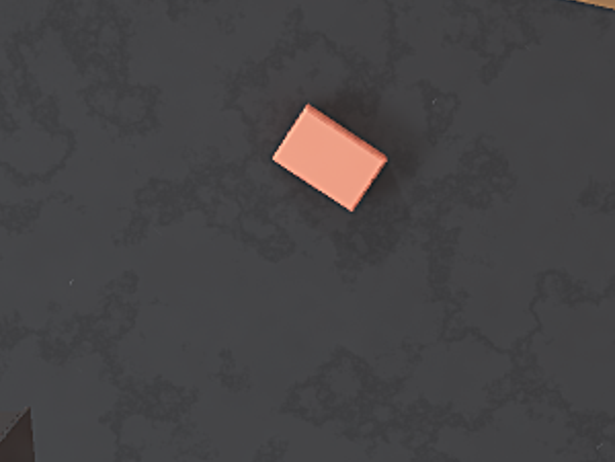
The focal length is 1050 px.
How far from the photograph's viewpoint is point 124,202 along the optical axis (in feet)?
1.433

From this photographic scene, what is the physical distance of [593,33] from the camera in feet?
1.361

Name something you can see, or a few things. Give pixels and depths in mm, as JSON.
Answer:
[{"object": "block", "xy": [329, 157], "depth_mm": 414}]

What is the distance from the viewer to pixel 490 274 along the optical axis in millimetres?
438

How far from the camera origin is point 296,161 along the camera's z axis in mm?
415

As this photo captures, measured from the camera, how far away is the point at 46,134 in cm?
43.2

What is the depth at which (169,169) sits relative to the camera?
0.433 m

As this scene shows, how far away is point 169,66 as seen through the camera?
0.424m
